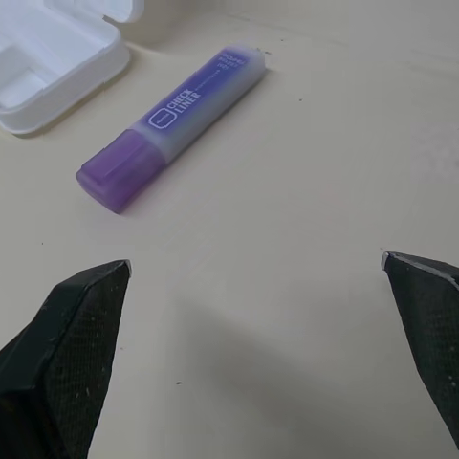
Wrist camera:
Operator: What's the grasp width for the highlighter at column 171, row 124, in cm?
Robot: 2.5
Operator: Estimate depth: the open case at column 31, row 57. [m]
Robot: 0.232
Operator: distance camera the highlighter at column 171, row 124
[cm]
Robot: 17.5
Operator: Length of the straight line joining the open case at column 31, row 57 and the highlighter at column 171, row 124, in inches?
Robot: 4.9
